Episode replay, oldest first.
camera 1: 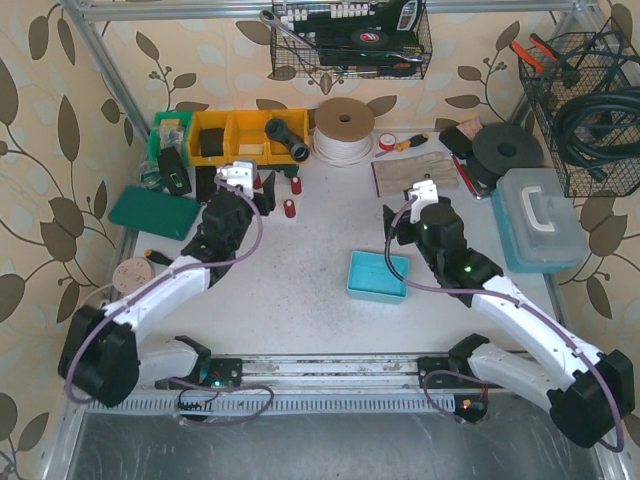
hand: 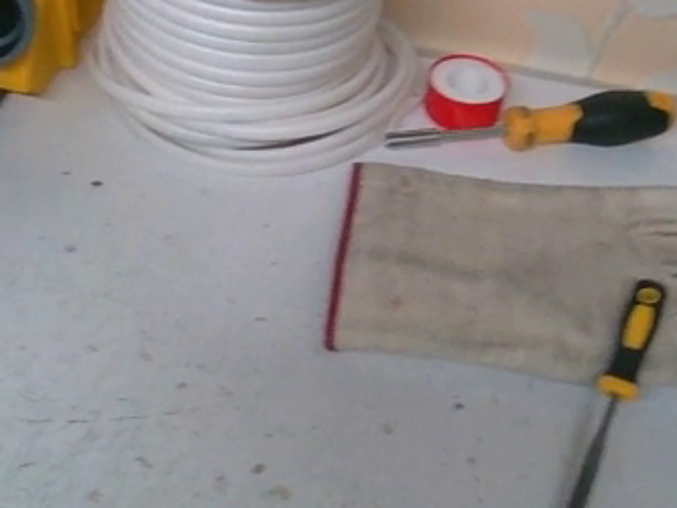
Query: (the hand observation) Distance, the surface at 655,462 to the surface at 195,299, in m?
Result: 0.224 meters.
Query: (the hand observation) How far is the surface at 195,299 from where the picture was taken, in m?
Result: 0.390 meters.
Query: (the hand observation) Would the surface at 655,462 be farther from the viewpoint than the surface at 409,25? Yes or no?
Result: No.
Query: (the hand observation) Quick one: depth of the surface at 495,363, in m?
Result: 0.368 meters.
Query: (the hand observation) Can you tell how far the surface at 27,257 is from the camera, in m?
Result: 0.398 meters.
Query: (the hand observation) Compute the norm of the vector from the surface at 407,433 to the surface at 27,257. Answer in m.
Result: 0.209 meters.
